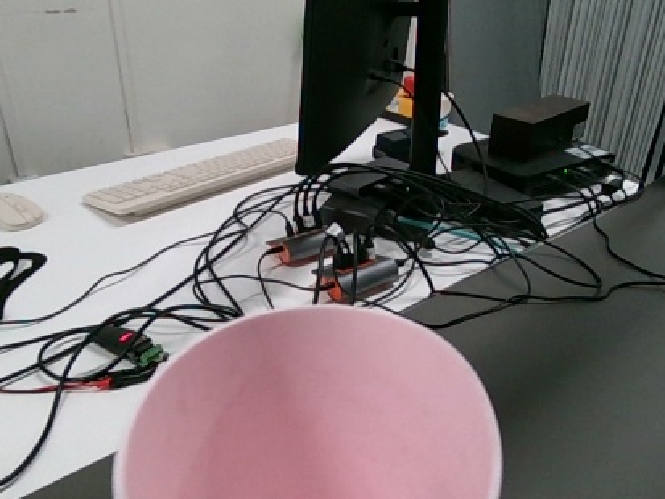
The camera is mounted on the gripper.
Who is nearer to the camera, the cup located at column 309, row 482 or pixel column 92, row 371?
cup located at column 309, row 482
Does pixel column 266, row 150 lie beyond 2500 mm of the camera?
no
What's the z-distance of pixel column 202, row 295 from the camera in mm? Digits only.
773
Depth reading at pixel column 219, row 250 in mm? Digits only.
882
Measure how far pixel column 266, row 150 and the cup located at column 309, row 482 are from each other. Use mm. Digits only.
1096
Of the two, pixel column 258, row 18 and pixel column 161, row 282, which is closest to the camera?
pixel column 161, row 282
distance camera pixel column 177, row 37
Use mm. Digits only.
2310
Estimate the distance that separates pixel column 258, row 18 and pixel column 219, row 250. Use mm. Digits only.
1835
